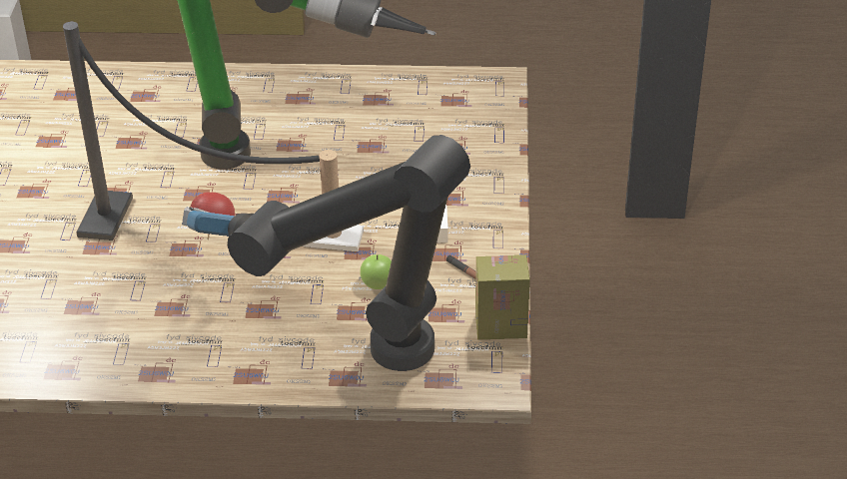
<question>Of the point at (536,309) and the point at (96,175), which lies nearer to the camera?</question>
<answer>The point at (96,175) is closer to the camera.</answer>
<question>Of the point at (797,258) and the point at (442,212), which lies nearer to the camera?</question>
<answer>The point at (442,212) is closer to the camera.</answer>
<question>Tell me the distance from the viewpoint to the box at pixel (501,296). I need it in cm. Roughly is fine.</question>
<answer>It's 253 centimeters away.</answer>
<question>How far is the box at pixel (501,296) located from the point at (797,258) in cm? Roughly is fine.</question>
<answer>Estimated: 176 centimeters.</answer>
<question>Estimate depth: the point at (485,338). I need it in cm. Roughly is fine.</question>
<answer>The point at (485,338) sits about 259 centimeters away.</answer>
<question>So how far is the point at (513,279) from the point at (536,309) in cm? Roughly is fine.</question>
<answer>approx 145 centimeters</answer>
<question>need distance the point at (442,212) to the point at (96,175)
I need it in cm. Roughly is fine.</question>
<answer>The distance is about 73 centimeters.</answer>
